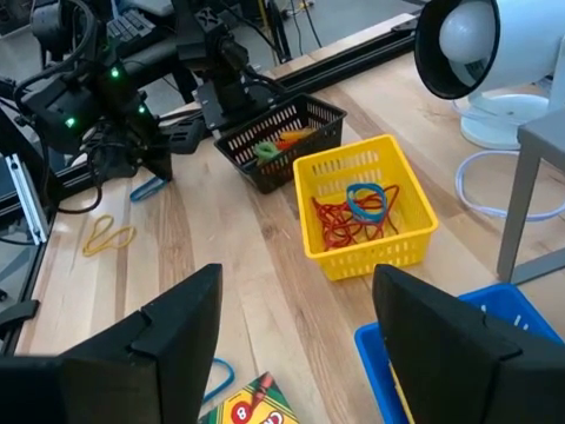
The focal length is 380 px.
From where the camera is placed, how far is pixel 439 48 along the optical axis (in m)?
0.426

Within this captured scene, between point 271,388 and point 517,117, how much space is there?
0.409 meters

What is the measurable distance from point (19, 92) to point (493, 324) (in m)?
0.492

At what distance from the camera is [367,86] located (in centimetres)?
64.6

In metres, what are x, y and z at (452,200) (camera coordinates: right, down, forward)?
(0.179, -0.012, 0.414)

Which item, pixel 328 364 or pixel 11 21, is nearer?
pixel 328 364

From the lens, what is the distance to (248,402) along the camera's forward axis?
304 mm

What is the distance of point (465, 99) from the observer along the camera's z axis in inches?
20.49

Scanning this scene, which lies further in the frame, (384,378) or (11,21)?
(11,21)

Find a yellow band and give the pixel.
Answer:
(108, 239)

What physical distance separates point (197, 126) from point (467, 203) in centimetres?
34.5

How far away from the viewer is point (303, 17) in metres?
3.486

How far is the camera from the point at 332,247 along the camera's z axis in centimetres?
40.4

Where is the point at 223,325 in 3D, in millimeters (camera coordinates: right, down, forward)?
(-60, 113, 378)

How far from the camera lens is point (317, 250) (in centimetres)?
37.1

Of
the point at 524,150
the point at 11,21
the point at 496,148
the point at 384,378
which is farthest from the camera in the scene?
the point at 11,21

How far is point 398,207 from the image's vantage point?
16.31 inches

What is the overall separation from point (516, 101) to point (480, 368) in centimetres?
51.1
